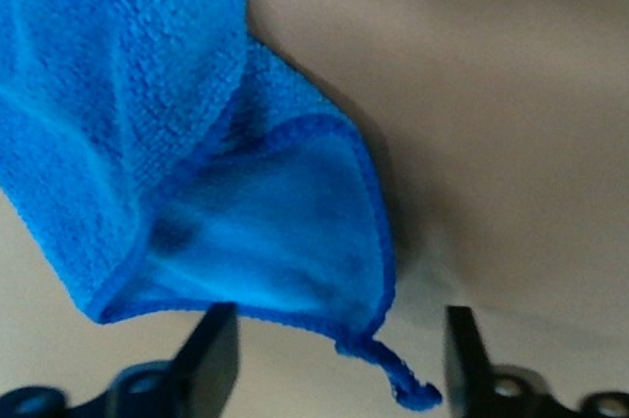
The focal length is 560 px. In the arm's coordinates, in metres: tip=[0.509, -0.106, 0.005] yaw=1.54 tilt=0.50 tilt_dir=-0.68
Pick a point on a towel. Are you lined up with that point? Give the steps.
Towel: at (179, 173)
Spot straight below the gripper: (344, 332)
Gap right in the image ≈ -0.033 m
Gap up in the image ≈ 0.059 m
Image right, in the arm's axes = (cos(yaw), sin(yaw)) = (cos(1.54), sin(1.54)) = (0.031, 1.000)
Image up, in the arm's axes = (-sin(yaw), cos(yaw)) = (-1.000, 0.031)
Move = gap right × image right + gap up × image up = -0.033 × (0.031, 1.000) + 0.059 × (-1.000, 0.031) = (-0.060, -0.031) m
Target = tip + move = (0.509, -0.106) + (-0.060, -0.031) = (0.449, -0.137) m
Distance to move = √((-0.060)² + (-0.031)²) = 0.068 m
Lined up (within 0.02 m)? 0.068 ≥ 0.02, so no
